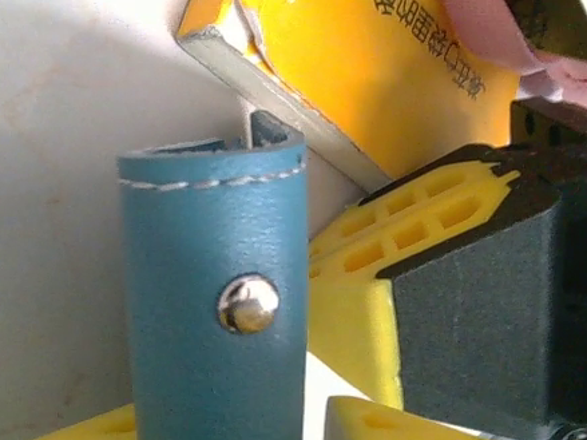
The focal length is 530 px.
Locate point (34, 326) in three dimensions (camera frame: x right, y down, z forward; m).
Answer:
(-0.047, 0.019, 0.091)

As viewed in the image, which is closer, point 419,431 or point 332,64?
point 419,431

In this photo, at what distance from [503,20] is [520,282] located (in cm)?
8.7

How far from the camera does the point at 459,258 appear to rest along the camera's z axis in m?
0.110

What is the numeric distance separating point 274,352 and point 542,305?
0.076m

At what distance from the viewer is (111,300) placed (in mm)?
103

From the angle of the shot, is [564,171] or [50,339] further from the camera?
[564,171]

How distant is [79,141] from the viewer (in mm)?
93

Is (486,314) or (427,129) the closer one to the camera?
(486,314)

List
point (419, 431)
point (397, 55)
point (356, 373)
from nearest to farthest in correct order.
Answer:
point (419, 431), point (356, 373), point (397, 55)

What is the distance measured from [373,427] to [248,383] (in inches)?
1.13

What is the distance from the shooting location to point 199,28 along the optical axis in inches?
4.04

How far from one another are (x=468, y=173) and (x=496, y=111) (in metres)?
0.080

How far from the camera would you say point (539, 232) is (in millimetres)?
108

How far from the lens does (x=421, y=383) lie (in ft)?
0.396

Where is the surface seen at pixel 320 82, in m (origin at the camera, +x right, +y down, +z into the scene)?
(0.006, -0.032, 0.125)

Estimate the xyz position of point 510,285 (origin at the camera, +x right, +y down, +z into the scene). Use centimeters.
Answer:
(4.4, 1.4, 11.2)

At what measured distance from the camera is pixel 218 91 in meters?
0.118

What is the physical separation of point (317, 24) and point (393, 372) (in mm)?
81

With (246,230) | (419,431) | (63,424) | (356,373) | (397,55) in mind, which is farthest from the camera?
(397,55)

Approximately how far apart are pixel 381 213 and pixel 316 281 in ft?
0.093

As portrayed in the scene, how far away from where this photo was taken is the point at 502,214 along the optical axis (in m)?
0.113

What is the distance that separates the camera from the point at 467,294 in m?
0.113
